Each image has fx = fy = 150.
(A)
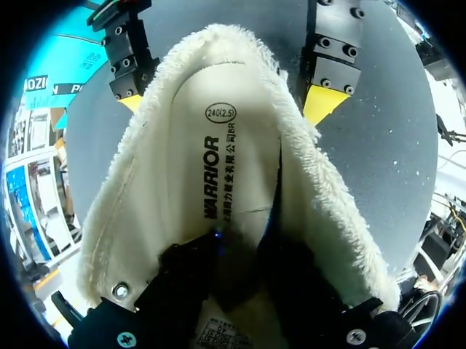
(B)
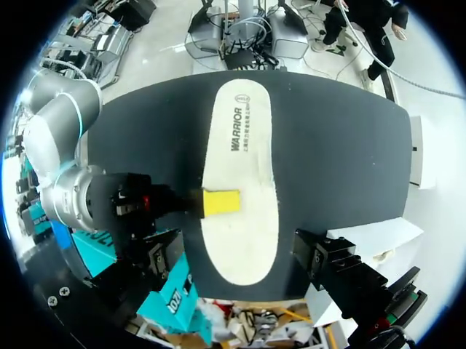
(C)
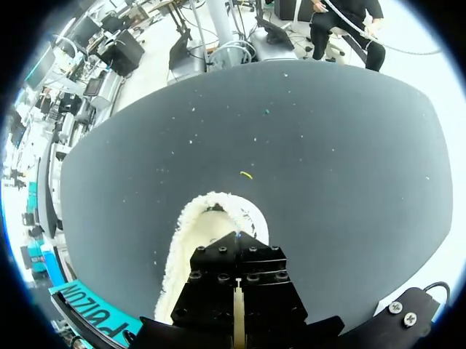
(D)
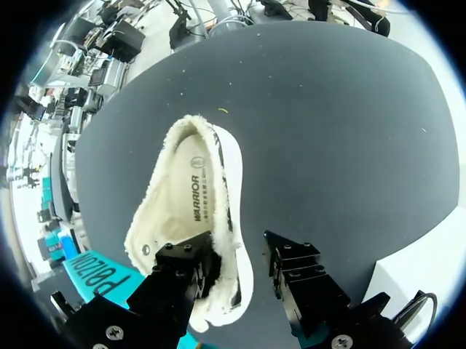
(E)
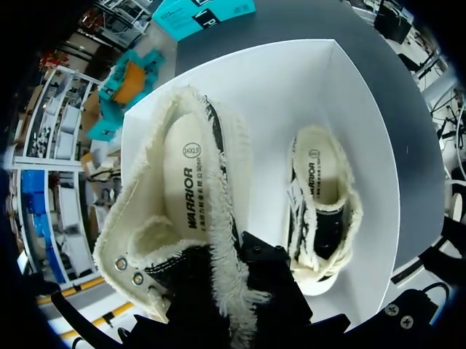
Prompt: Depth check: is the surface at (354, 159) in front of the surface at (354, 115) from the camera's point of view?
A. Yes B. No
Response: B. No

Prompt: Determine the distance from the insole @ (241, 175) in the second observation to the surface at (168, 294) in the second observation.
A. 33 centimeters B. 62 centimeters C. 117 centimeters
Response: A. 33 centimeters

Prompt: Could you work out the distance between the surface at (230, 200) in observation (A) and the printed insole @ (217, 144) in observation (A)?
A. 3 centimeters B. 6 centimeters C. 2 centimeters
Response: A. 3 centimeters

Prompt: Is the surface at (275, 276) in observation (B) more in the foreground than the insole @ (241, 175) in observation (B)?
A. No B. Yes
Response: A. No

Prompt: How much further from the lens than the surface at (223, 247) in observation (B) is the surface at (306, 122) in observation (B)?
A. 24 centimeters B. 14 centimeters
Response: B. 14 centimeters

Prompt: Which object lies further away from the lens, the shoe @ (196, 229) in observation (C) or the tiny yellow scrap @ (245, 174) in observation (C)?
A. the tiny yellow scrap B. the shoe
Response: A. the tiny yellow scrap

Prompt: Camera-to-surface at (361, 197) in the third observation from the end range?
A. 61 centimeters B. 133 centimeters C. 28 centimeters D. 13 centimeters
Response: D. 13 centimeters

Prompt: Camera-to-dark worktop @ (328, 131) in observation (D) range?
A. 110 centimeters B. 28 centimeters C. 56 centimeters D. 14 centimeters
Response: D. 14 centimeters

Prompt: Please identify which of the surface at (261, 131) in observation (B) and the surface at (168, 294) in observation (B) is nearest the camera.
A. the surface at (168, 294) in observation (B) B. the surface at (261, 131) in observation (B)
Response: B. the surface at (261, 131) in observation (B)

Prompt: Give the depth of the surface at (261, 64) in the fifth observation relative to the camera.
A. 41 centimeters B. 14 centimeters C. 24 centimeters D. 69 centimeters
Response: B. 14 centimeters

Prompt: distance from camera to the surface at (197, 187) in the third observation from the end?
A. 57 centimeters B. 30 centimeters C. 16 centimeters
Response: C. 16 centimeters

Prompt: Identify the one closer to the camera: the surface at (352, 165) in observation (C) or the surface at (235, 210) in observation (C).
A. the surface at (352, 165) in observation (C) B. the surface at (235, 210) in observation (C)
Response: B. the surface at (235, 210) in observation (C)

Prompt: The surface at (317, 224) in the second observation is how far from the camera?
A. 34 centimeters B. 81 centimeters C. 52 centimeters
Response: A. 34 centimeters

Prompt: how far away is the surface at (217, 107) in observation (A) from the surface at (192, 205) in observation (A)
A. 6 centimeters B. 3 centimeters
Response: A. 6 centimeters

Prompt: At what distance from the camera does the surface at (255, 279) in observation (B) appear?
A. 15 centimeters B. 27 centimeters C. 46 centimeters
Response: A. 15 centimeters

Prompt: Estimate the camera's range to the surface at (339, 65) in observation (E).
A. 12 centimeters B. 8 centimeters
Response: A. 12 centimeters

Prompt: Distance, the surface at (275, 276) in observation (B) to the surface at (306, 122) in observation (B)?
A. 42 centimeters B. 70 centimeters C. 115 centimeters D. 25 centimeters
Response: A. 42 centimeters

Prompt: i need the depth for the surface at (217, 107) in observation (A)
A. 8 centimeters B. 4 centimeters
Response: A. 8 centimeters

